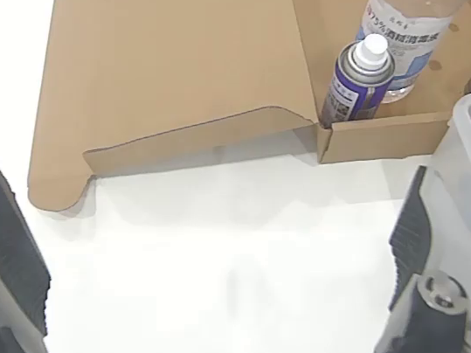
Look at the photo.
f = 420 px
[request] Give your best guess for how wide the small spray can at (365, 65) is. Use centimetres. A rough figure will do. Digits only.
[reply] 4
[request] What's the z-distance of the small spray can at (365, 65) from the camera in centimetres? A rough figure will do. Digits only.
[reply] 30
